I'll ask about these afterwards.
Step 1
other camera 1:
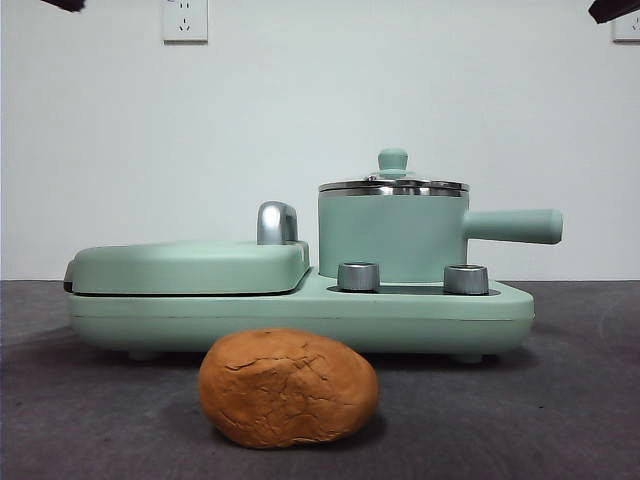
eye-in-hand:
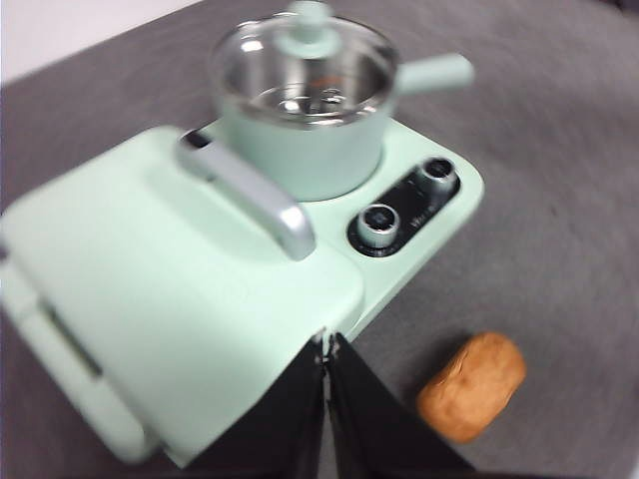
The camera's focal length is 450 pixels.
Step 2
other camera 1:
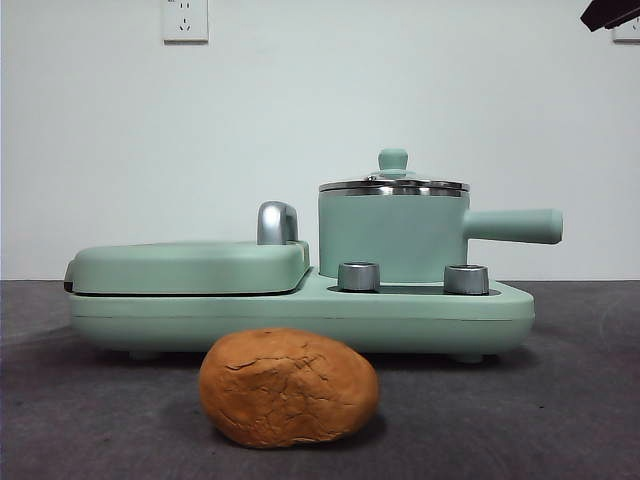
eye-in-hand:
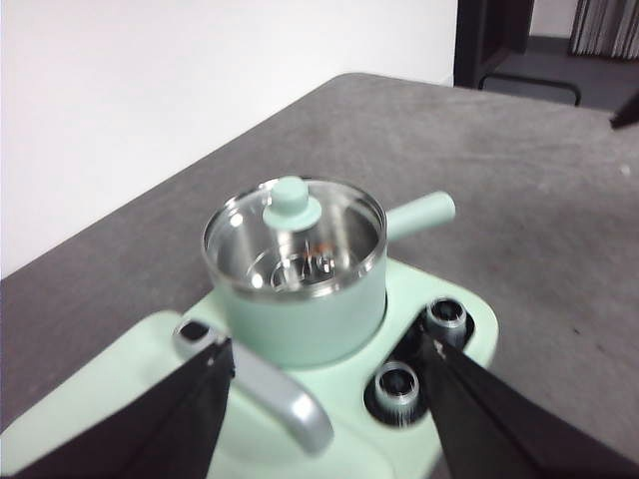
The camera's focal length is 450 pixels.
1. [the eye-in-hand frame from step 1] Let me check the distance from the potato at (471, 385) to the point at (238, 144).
26.4cm
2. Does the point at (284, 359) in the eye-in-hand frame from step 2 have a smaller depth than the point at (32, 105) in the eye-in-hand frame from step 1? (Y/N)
Y
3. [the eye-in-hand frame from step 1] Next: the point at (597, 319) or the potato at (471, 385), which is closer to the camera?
the potato at (471, 385)
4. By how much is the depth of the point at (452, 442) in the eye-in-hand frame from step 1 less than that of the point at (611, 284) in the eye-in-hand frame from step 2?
16.0cm
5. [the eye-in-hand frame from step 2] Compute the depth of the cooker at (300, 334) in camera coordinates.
35.6cm
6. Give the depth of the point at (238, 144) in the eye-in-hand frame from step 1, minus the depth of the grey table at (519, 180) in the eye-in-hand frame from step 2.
-28.8cm
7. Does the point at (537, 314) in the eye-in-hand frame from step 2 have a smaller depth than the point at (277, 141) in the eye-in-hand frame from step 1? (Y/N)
N
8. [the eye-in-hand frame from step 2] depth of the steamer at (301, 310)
34.0cm
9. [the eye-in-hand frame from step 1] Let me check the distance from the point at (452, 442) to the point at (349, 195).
21.8cm
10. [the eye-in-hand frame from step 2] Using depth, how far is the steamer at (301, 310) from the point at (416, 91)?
73.7cm
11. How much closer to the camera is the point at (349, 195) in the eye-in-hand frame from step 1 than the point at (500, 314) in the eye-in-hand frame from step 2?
7.0cm
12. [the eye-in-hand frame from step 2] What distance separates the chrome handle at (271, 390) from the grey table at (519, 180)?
53.0cm
